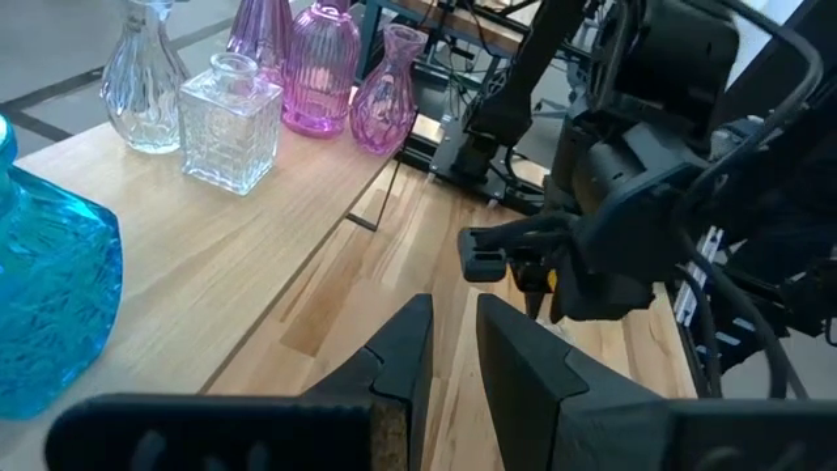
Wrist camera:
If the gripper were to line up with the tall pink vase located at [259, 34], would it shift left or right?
Left.
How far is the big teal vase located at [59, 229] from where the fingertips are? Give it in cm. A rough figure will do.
14 cm.
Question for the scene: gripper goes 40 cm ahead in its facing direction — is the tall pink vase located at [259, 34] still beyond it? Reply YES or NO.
NO.
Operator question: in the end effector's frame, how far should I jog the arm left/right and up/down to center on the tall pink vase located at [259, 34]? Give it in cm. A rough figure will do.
Left: 15 cm and up: 10 cm.
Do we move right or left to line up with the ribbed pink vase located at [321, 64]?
Left.
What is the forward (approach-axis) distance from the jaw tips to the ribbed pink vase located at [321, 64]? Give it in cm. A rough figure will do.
29 cm.
